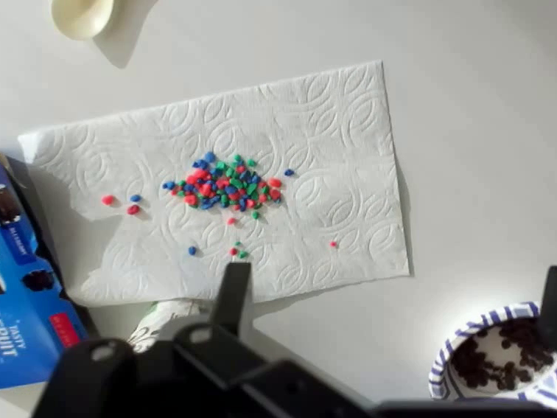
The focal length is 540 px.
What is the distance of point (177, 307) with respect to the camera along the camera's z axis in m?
0.452

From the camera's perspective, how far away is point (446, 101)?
0.397 metres

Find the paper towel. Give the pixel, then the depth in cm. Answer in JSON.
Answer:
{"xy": [334, 121], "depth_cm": 40.8}

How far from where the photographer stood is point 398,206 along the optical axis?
432mm

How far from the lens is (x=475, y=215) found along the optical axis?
0.435 metres

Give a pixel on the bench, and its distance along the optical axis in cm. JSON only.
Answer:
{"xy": [519, 144], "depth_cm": 40.8}

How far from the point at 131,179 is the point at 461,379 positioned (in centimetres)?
34.7

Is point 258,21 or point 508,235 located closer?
point 258,21

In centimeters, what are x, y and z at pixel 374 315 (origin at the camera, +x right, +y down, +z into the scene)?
(8.7, 9.6, 48.2)

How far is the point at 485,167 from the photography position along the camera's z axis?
1.369 ft

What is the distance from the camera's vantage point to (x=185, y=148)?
0.423 metres

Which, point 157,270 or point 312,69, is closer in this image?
point 312,69

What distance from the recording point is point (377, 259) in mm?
456

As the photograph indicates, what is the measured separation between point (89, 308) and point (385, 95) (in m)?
0.313

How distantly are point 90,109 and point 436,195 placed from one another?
275mm

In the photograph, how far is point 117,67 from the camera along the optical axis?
401 millimetres

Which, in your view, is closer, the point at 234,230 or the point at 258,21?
the point at 258,21

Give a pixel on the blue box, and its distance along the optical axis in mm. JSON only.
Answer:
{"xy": [14, 305], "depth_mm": 440}

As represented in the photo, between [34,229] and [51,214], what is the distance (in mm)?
20

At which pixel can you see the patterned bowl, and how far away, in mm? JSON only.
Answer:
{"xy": [556, 387], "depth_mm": 484}

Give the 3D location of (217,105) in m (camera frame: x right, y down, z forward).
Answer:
(-0.045, -0.077, 0.408)
